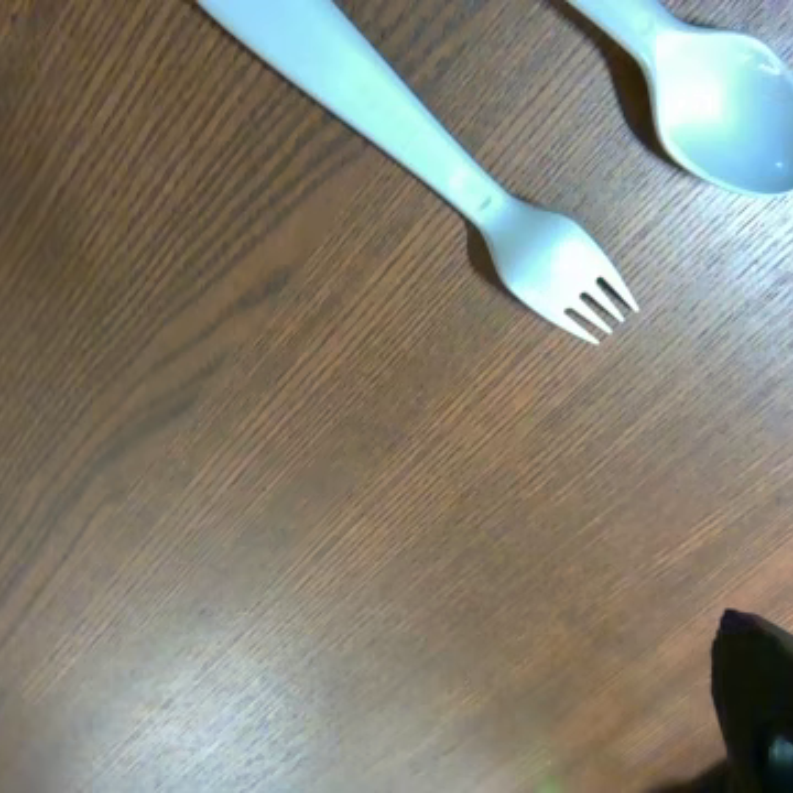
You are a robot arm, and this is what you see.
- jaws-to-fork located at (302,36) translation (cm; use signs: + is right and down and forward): [-0.8, -7.9, +12.7]
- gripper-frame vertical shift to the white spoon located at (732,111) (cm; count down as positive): -6.2
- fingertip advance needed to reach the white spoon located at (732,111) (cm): 12.9
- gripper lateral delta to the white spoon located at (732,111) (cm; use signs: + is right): +10.4
